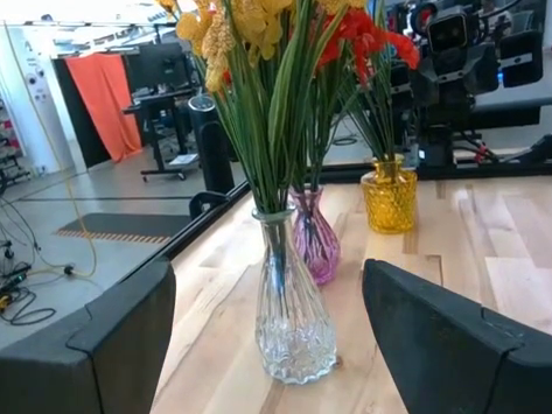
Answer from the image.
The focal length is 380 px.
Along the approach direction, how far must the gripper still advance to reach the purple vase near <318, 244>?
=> 30.3 centimeters.
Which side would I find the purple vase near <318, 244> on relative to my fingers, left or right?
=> Right.
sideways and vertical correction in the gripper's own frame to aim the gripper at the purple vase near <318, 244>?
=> 8.3 centimeters right / 13.3 centimeters down.
